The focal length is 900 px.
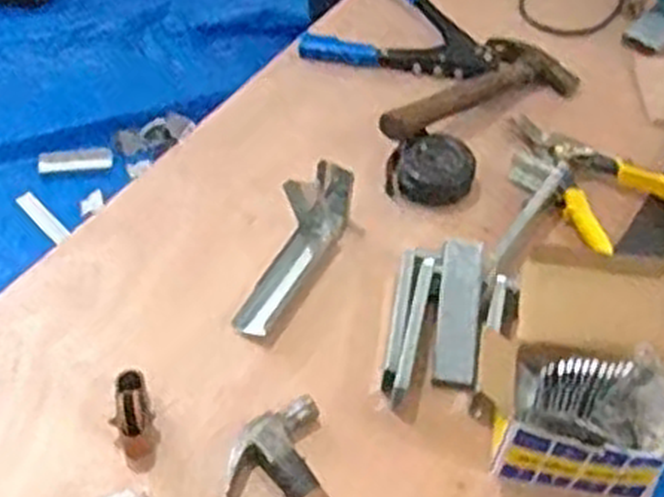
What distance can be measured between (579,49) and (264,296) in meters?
0.549

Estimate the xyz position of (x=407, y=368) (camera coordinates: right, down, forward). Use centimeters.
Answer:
(6.6, 10.5, 77.9)

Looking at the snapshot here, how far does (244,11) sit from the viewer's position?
2.174 m

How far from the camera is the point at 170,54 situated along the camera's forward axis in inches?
83.62

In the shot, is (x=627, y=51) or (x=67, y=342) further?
(x=627, y=51)

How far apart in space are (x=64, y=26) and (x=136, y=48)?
6.91 inches

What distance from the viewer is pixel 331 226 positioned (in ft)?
3.002

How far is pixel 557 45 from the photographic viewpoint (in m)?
1.126

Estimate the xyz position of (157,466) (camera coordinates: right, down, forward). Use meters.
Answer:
(-0.147, 0.183, 0.751)

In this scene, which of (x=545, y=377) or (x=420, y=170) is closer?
(x=545, y=377)

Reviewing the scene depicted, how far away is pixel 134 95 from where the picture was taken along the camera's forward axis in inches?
81.17

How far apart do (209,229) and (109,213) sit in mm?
104

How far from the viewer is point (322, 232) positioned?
35.79 inches

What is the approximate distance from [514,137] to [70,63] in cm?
138.9

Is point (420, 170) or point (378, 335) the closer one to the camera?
point (378, 335)

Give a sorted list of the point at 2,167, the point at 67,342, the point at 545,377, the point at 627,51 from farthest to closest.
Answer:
the point at 2,167 → the point at 627,51 → the point at 67,342 → the point at 545,377

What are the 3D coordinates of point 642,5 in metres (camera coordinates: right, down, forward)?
(0.405, -0.317, 1.166)

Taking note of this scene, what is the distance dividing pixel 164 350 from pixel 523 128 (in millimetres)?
485

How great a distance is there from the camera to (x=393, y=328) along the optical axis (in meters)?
0.817

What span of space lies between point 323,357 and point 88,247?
26.3 centimetres

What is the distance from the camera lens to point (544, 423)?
0.696 metres

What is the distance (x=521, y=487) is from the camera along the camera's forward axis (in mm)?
740

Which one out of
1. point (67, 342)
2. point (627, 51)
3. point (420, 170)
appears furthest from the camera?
point (627, 51)
